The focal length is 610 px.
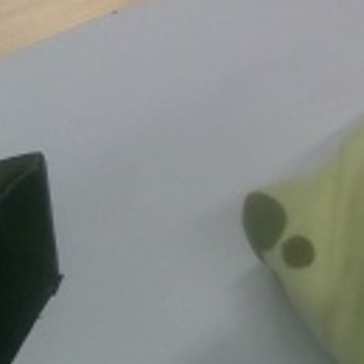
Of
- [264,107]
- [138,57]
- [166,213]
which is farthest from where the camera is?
[138,57]

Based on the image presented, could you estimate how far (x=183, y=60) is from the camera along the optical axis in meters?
0.211

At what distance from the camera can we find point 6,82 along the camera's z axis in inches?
8.33

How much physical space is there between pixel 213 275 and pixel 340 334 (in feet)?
0.138

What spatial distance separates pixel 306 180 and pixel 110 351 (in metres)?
0.061

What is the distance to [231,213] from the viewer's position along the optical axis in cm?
16.9

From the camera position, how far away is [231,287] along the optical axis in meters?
0.155

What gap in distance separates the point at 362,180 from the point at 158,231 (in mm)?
58

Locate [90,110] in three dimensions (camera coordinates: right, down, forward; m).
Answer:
(-0.028, -0.023, 0.199)

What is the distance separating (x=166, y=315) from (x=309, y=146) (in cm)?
6.6

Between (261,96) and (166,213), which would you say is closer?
(166,213)

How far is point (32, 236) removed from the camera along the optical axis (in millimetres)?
93

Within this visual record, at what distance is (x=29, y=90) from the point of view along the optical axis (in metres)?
0.208

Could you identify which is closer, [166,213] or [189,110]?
[166,213]

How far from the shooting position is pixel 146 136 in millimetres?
190

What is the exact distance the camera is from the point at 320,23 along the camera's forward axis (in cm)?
21.7

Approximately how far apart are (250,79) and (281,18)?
3.6cm

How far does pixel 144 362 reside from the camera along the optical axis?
146 millimetres

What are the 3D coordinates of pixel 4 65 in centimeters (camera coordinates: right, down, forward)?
(-6.0, -4.1, 21.7)

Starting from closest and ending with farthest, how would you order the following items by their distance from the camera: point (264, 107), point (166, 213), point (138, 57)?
point (166, 213) < point (264, 107) < point (138, 57)

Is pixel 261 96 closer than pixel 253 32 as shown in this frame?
Yes

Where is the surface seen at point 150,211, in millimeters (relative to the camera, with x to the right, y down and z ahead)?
(-8, 8, 172)

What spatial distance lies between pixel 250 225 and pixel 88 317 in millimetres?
47
